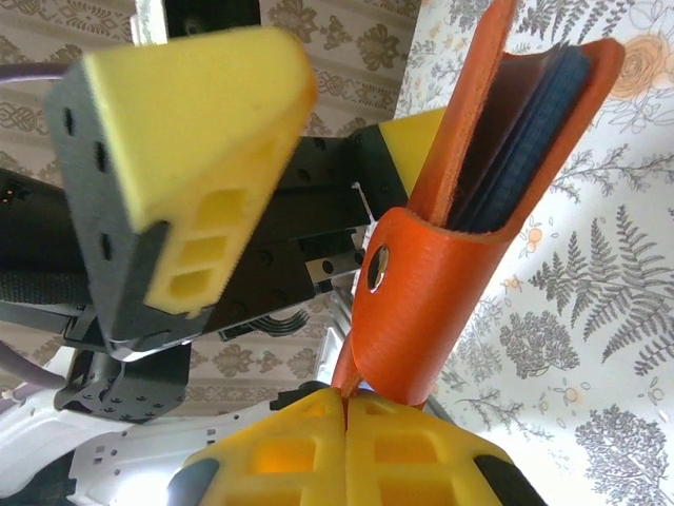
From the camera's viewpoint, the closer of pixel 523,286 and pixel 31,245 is pixel 31,245.
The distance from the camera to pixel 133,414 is 24 centimetres.
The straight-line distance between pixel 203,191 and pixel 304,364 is 75 centimetres.
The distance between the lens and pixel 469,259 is 7 centimetres.
